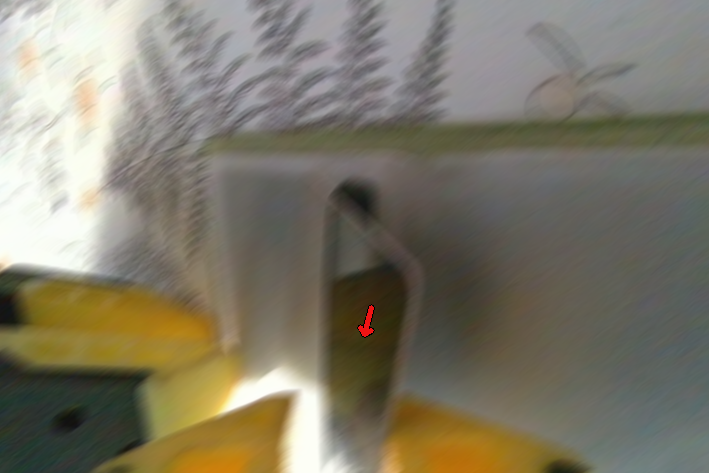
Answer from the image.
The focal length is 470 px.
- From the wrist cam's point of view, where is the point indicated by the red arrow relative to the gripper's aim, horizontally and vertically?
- right: 5 mm; up: 19 mm
